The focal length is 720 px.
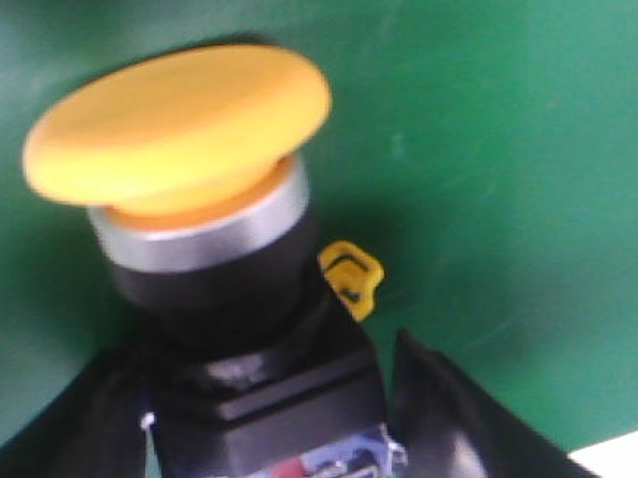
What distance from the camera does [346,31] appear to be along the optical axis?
0.349 ft

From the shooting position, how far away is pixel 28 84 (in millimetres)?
101

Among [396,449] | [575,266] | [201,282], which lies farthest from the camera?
[575,266]

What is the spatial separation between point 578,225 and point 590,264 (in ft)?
0.04

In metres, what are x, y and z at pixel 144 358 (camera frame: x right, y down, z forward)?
(-0.027, 0.018, 0.109)

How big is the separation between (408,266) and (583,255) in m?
0.04

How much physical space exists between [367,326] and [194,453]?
0.04 metres

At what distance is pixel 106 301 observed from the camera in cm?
12.2

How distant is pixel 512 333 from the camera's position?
0.489ft

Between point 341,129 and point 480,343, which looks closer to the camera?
point 341,129

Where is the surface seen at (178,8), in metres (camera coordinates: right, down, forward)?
(-0.020, -0.032, 0.100)

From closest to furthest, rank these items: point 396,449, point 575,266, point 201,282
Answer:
point 201,282 → point 396,449 → point 575,266

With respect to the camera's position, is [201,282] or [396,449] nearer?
[201,282]

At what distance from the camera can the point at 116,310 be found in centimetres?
12.3

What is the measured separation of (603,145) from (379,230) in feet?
0.14

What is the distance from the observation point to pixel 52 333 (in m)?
0.12

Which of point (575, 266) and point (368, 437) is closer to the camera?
point (368, 437)

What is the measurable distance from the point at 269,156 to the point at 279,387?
0.111 ft

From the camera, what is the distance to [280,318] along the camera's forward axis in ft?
0.34

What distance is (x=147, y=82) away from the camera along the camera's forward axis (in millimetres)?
98

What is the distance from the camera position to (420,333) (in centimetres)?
14.1

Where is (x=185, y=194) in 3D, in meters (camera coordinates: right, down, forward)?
(-0.018, -0.006, 0.095)

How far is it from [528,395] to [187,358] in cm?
8.7
